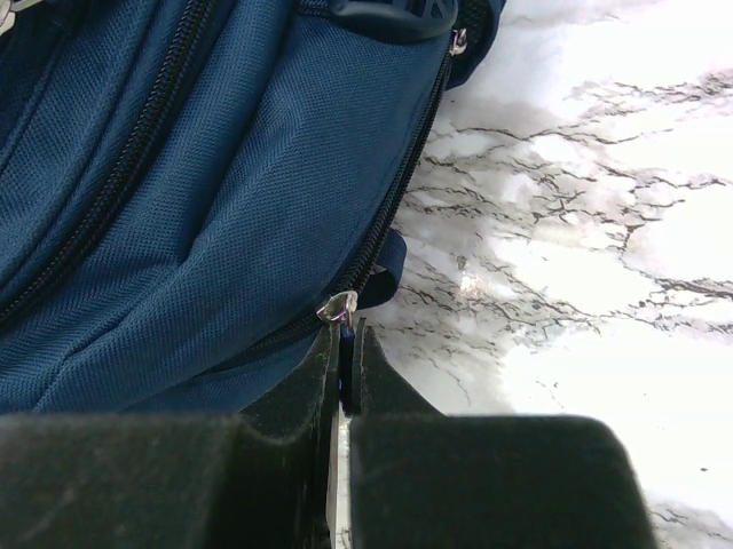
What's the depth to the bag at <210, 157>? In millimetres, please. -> It's 119 mm away.
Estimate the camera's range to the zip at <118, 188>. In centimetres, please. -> Approximately 11.5 cm.
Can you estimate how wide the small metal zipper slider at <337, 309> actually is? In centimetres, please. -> 1.0 cm, roughly.
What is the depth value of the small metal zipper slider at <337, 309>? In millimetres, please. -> The depth is 136 mm.
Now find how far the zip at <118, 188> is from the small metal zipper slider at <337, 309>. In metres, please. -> The distance is about 0.067 m.
